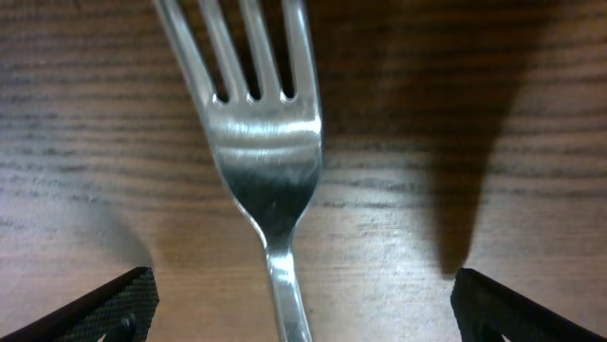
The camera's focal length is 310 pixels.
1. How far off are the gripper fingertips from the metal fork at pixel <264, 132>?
approx. 0.050m
